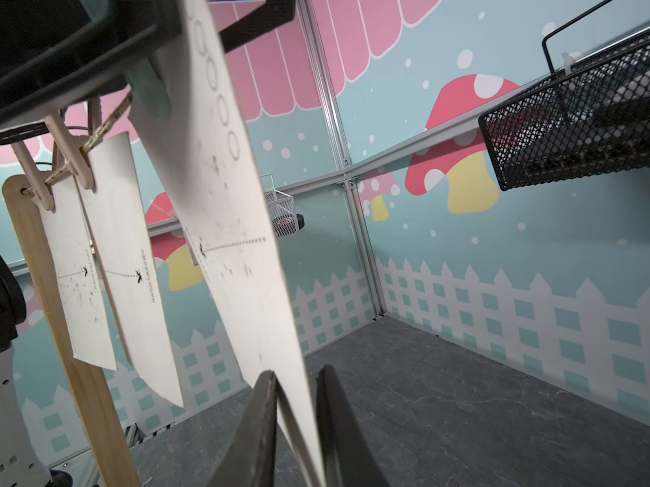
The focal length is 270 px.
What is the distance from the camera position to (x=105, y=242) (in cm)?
16.5

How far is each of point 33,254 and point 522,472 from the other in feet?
1.939

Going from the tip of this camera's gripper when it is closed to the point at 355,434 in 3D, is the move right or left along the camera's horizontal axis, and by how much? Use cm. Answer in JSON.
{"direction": "right", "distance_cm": 1.8}

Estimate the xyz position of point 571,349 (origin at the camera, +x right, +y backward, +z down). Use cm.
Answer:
(39.4, -49.6, 15.9)

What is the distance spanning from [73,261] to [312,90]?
30.70 inches

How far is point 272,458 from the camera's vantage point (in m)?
0.075

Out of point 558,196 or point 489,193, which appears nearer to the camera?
point 558,196

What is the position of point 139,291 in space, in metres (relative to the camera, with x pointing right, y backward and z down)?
(-0.116, -0.157, 0.028)

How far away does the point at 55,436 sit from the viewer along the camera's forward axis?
0.556 meters

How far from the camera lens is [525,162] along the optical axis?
305mm

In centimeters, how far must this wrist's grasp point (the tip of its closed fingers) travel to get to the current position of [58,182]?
22.6

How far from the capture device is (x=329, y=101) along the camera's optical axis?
81.6cm

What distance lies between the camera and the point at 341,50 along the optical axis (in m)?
0.739

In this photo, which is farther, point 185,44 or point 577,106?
point 577,106

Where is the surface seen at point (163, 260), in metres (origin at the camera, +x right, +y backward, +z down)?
(-0.405, -0.640, 0.040)

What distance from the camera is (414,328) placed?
2.435 ft

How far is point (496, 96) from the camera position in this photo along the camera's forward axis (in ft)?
1.561

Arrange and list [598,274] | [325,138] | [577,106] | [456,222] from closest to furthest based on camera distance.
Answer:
[577,106] → [598,274] → [456,222] → [325,138]

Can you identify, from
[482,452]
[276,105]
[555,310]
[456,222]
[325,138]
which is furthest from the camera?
[325,138]

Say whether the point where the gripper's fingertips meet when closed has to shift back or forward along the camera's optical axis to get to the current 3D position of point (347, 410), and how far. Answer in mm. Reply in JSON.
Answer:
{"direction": "back", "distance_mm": 19}

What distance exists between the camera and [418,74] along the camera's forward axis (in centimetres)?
57.9

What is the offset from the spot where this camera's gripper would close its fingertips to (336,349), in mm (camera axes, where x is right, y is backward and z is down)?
(38, -636, 211)

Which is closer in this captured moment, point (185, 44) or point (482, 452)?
point (185, 44)

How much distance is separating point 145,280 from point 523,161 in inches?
14.17

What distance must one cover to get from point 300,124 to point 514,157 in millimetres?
610

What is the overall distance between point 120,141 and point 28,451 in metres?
0.396

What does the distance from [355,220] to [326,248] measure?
126 millimetres
